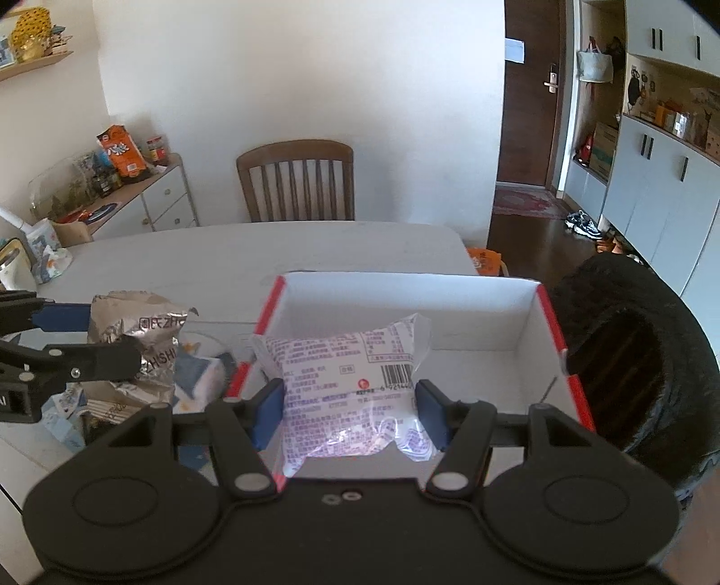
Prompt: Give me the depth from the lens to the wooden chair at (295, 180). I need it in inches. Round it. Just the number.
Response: 48

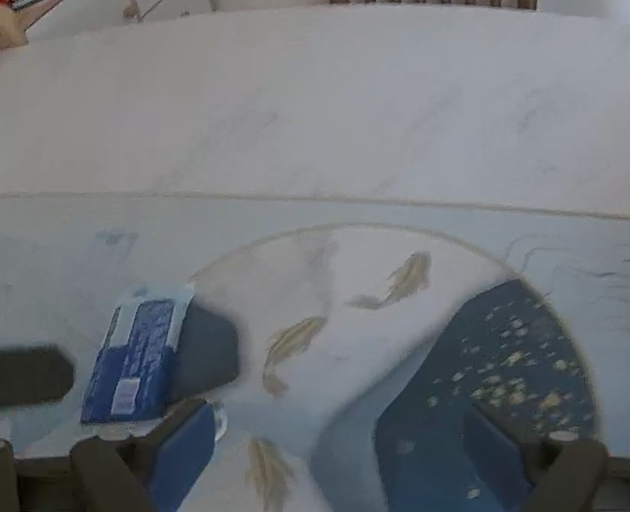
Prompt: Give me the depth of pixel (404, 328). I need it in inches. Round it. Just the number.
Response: 11

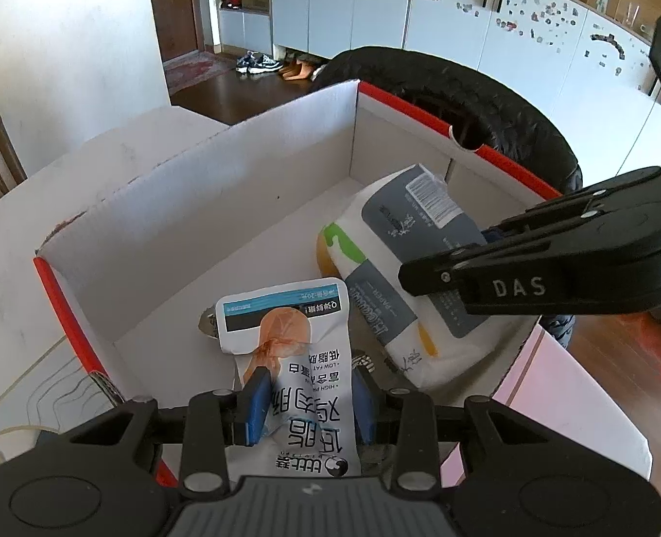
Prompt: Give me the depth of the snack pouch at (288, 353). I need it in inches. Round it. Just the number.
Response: 6

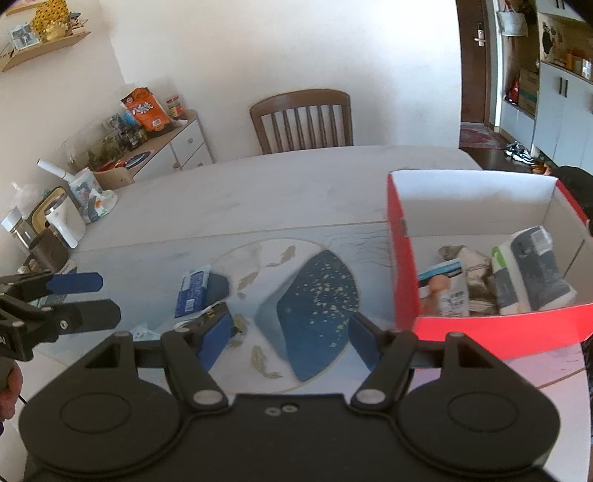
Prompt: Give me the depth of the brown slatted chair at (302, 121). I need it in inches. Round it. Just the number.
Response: 46

